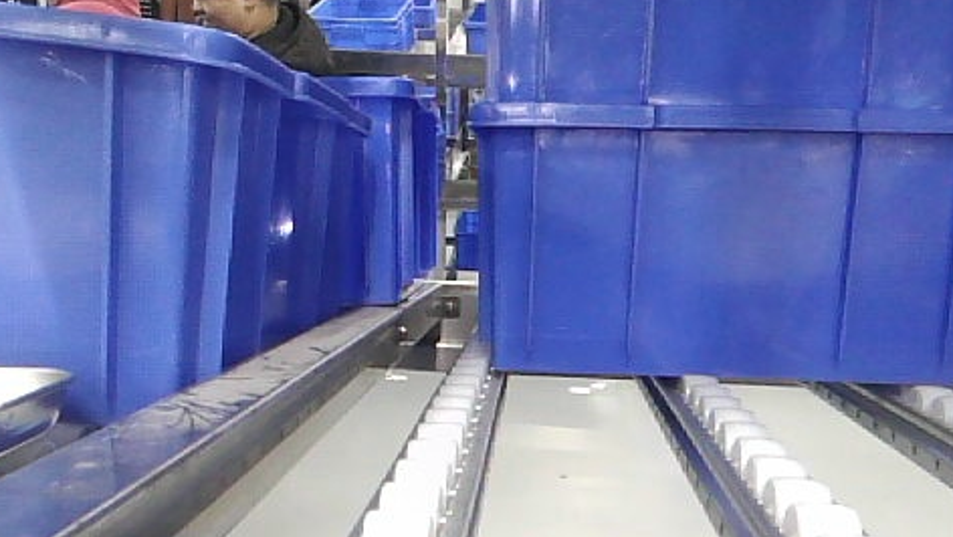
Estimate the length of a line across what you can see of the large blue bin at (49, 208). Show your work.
Real size ≈ 14.6 cm
Opposite edges: (31, 364), (72, 15)
Size in pixels = √((72 − 31)² + (364 − 15)²) = 351 px
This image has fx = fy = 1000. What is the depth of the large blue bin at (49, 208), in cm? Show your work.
Distance = focal length × real size / size in pixels = 1000 × 14.6 / 351 = 41.6 cm
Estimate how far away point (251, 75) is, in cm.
44.7
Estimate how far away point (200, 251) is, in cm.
45.3
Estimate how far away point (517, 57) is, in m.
0.652
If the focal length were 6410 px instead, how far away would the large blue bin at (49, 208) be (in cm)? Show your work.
Distance = focal length × real size / size in pixels = 6410 × 14.6 / 351 = 266.6 cm
